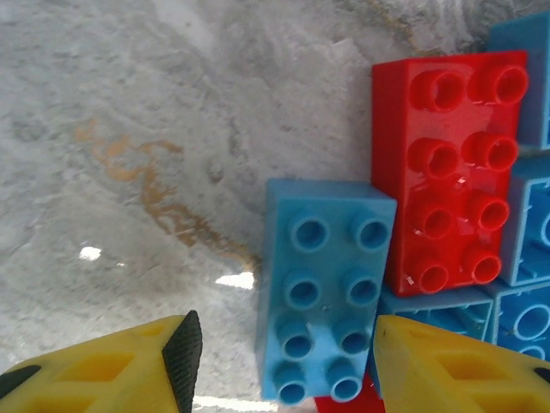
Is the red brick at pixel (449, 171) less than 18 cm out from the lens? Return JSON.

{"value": true}

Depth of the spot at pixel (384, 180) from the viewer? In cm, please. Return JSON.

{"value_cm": 9.5}

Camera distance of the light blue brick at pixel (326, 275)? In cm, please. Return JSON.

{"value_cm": 8.8}

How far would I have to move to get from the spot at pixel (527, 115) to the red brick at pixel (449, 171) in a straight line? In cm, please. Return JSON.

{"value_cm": 2.5}

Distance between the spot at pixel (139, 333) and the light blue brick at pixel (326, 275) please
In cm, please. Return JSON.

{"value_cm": 4.7}

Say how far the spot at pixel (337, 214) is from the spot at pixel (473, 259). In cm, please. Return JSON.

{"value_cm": 4.3}

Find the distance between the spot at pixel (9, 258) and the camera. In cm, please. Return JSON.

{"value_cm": 9.5}

